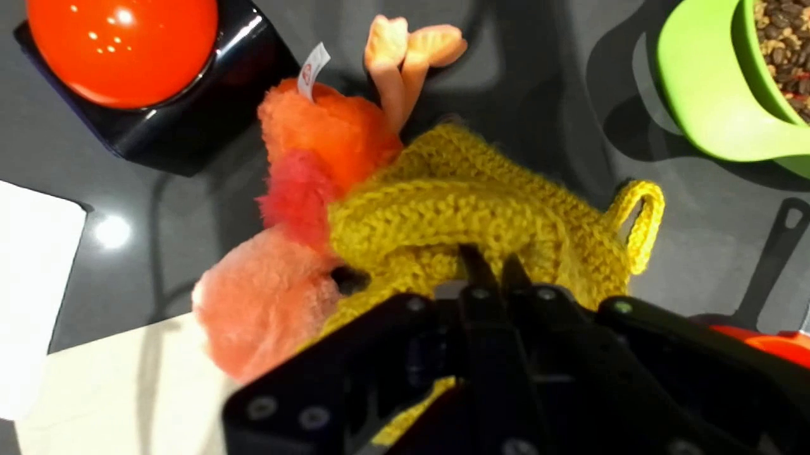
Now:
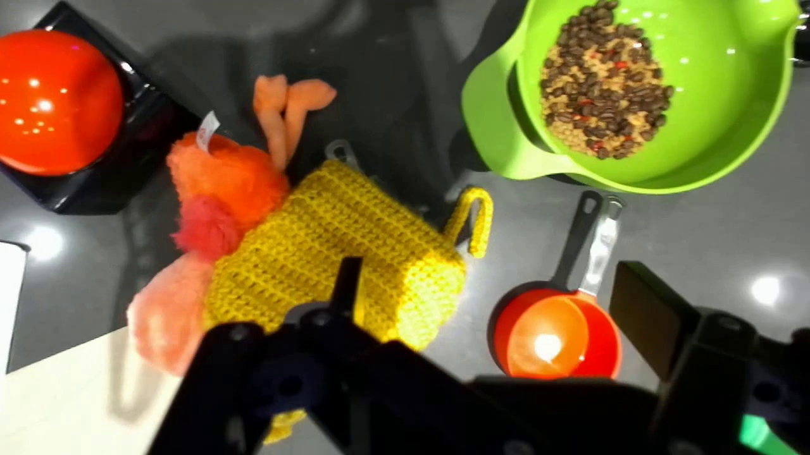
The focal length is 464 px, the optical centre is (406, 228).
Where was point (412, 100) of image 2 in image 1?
[561, 63]
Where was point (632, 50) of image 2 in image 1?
out of view
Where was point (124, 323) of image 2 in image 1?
[187, 308]
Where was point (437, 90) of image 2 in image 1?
[594, 53]
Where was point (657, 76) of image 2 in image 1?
out of view
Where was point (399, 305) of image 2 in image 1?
hidden
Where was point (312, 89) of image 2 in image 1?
[439, 38]
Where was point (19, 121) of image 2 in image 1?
[92, 35]
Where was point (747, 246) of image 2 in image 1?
out of view
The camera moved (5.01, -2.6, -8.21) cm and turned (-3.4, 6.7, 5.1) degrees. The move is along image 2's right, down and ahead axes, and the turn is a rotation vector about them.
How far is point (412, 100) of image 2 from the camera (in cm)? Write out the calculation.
Same point in image 1: (561, 63)
Lens distortion: small
With the camera's turn undone = (561, 63) rotated by (3.4, -6.7, -5.1) degrees = (489, 26)
Shift in x = 489 - 412 = 77 px
Pixels from centre = 489 - 406 = 83 px
Depth = (focal length × move right - pixels from centre × move ahead) / shift = (464 × 5.01 - 83 × (-8.21)) / 77 = (2324.64 - (-681.43)) / 77 = 3006.07 / 77 = 39.0 cm
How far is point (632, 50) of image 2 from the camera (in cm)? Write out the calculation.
Same point in image 1: out of view, so can't triangulate
Depth by eye ≈ 38.5 cm
